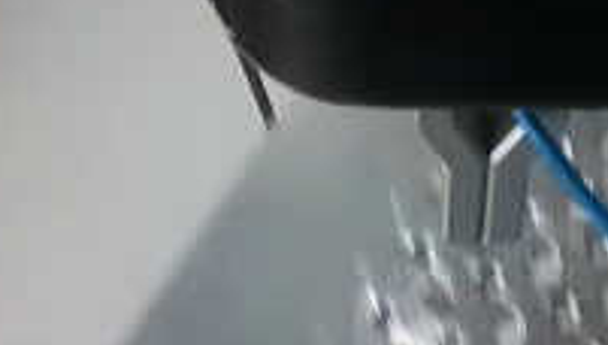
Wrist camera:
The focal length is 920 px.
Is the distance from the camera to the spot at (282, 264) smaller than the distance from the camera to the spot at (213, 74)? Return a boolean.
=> true
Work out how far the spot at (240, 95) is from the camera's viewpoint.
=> It's 28.4 cm away.
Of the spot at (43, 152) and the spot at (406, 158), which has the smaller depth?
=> The spot at (406, 158) is in front.
